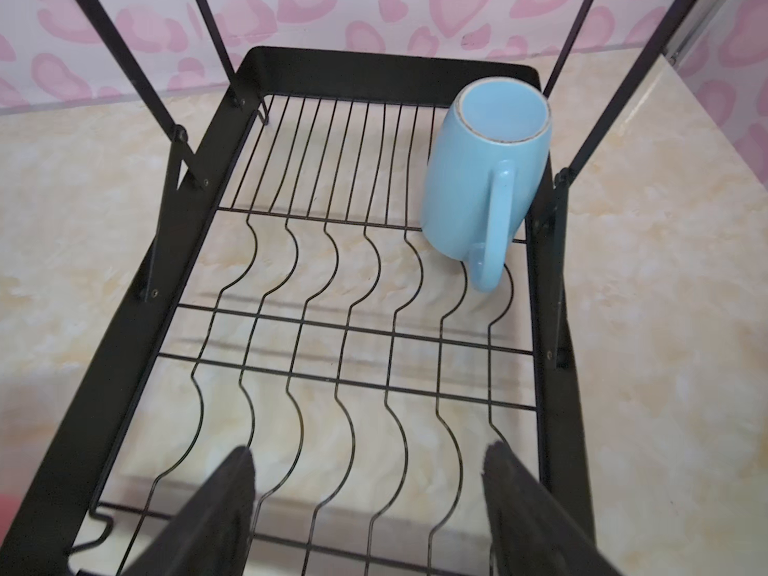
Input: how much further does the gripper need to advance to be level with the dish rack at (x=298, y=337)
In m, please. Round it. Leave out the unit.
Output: 0.15
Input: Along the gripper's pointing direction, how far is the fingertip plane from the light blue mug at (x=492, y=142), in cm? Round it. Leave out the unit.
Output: 15
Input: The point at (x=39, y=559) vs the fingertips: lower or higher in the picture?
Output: lower
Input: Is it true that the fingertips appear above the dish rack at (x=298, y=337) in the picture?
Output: no
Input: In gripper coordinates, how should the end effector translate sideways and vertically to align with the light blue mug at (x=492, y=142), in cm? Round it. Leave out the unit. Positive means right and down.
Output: [7, -6]
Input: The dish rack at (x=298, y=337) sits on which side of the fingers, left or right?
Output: left
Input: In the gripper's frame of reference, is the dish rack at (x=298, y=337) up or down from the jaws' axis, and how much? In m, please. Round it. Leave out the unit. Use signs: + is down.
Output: 0.08
